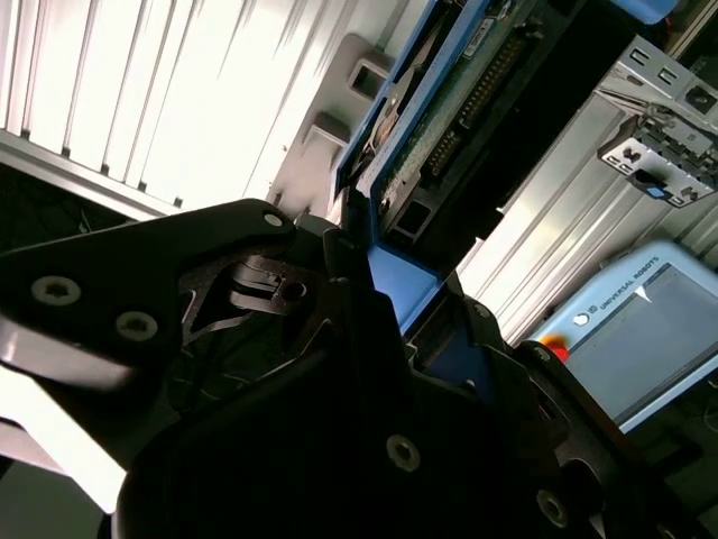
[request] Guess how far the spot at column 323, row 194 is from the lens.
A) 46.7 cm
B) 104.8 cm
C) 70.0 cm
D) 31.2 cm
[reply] A)
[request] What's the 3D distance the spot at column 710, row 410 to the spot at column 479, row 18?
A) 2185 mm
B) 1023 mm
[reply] A)
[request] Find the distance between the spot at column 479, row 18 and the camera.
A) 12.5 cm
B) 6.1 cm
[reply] A)
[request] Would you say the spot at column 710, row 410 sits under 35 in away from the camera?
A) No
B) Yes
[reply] A)
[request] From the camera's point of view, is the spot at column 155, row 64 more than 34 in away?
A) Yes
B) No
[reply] B)
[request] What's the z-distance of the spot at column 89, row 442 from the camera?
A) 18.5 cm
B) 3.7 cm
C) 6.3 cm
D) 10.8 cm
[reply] C)
